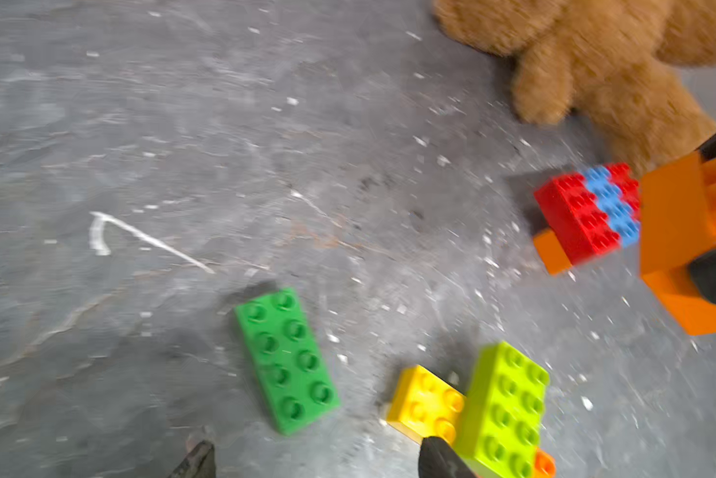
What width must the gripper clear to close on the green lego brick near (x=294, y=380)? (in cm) Approx. 3.3 cm
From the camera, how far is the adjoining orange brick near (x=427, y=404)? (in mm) Approx. 179 mm
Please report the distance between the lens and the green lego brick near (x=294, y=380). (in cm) Approx. 16.3 cm
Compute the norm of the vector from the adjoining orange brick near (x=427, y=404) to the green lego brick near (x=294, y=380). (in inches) Approx. 3.0 in
